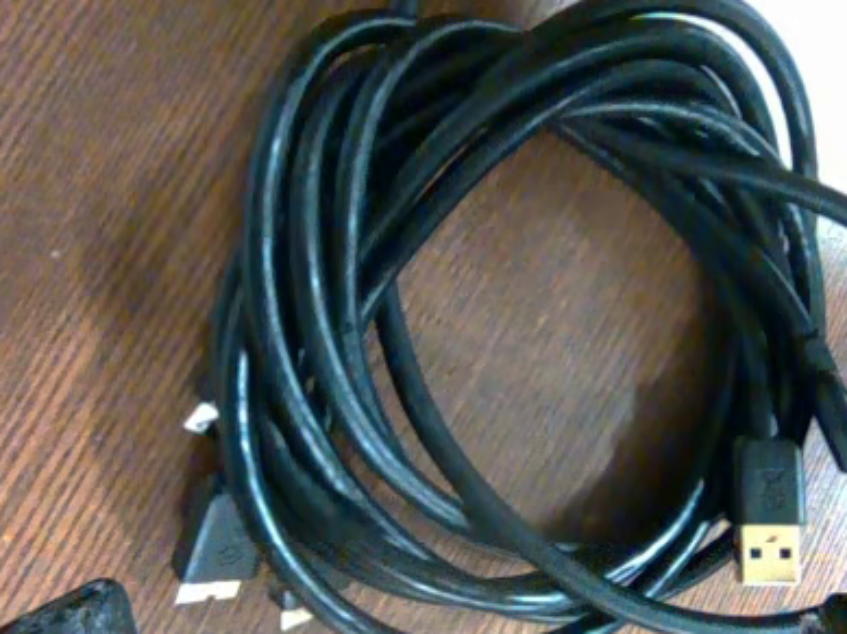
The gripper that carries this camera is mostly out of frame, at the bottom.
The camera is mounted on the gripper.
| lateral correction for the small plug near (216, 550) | Left. |
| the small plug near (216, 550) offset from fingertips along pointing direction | 0.033 meters. |
